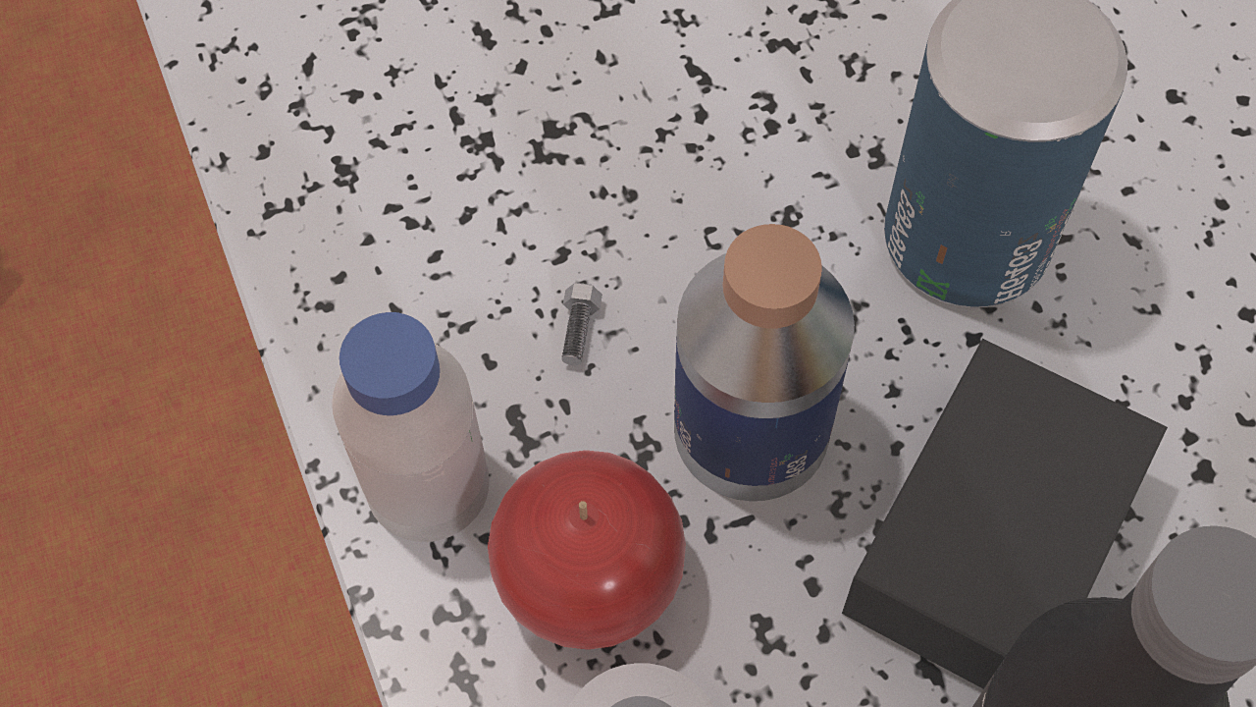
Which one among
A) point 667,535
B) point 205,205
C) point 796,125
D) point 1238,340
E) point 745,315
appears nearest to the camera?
point 745,315

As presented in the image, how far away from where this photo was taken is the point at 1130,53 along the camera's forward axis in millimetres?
701

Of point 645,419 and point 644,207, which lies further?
point 644,207

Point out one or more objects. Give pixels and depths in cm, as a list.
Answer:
- bottle [409, 428]: 53.4 cm
- bolt [579, 319]: 63.7 cm

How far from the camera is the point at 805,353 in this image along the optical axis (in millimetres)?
531

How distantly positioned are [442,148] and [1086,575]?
0.999 feet

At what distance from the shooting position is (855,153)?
0.680 m

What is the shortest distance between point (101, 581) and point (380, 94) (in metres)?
0.861

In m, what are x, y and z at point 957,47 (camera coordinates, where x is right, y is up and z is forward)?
(0.109, 0.101, 0.553)

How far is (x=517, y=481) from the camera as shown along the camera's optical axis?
56.8 centimetres

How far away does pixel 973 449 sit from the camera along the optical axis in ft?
1.894

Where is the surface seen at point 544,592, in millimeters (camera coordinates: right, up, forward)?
(-27, -77, 544)

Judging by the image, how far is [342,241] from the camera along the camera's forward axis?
2.180 ft

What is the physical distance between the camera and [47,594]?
4.659 feet

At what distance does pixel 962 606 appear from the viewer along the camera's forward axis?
0.552 meters

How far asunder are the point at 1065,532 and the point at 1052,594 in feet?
0.074

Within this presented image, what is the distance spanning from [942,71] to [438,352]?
18.9 centimetres

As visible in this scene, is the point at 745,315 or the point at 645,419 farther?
the point at 645,419
